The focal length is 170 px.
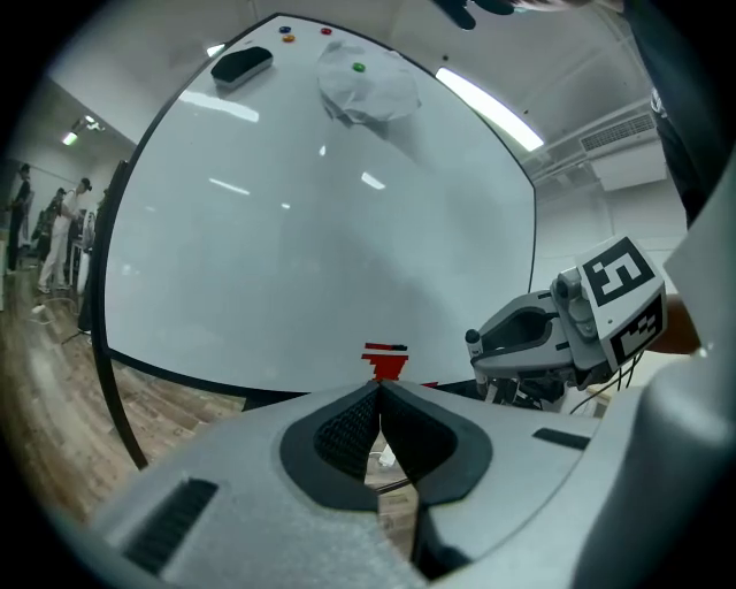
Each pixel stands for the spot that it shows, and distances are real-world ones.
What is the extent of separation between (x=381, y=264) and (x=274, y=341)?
21.4 centimetres

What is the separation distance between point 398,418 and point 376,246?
0.257 meters

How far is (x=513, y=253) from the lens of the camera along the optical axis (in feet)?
1.663

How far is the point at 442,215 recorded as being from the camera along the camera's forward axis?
0.346 metres

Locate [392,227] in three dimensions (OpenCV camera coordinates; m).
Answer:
(0.037, -0.120, 0.300)

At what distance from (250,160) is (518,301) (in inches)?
16.36

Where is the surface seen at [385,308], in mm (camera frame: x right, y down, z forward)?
(25, 27, 311)

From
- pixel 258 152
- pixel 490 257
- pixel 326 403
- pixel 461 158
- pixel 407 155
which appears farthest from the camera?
pixel 490 257

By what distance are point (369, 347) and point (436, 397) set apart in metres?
0.237

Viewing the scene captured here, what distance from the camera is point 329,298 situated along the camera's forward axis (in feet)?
0.879

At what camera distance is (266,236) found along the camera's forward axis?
0.219 metres

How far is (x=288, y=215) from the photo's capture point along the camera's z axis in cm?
22.8

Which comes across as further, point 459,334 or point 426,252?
point 459,334

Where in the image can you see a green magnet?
(359, 67)

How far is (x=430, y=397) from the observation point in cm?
7.8

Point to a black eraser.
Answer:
[243, 63]

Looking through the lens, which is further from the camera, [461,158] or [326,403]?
[461,158]

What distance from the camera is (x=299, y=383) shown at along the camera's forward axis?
260 millimetres

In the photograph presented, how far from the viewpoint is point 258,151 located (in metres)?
0.192
